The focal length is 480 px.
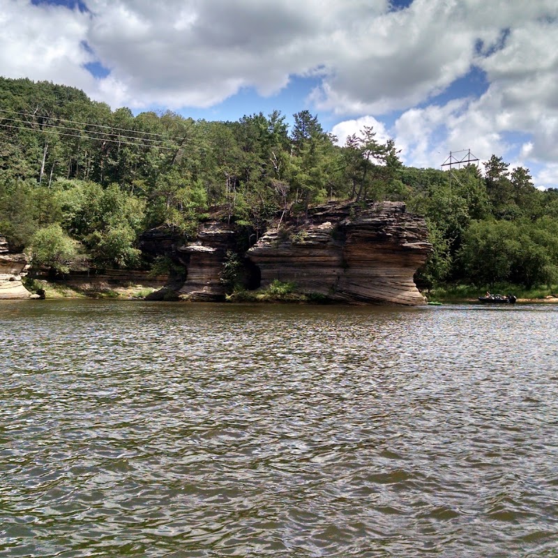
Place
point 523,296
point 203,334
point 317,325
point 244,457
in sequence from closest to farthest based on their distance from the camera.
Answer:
point 244,457 < point 203,334 < point 317,325 < point 523,296

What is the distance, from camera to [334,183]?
66000mm

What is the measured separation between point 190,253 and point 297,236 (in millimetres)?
15950

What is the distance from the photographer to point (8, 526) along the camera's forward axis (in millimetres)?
5891

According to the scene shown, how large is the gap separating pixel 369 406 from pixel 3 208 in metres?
59.8

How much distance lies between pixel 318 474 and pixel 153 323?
23683 millimetres

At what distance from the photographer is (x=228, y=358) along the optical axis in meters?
17.7

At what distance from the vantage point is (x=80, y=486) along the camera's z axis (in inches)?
280

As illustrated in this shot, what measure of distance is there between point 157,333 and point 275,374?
11.6 m

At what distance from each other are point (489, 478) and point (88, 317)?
101 ft

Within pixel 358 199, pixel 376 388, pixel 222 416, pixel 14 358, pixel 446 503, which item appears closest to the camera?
pixel 446 503

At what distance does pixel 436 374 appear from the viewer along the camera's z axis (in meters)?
15.3

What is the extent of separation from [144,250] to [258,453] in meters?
63.9

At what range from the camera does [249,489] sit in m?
7.09

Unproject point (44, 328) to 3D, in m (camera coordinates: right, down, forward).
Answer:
(-12.81, 2.69, 26.19)

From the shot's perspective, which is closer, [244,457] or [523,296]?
[244,457]

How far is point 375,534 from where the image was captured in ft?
19.1

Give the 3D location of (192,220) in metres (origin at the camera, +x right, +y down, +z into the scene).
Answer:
(-11.57, -7.91, 64.25)

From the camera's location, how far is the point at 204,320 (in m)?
32.9

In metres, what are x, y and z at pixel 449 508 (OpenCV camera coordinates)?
(2.31, 3.12, 6.49)

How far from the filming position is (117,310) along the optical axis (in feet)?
134

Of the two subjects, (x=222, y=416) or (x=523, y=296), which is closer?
(x=222, y=416)
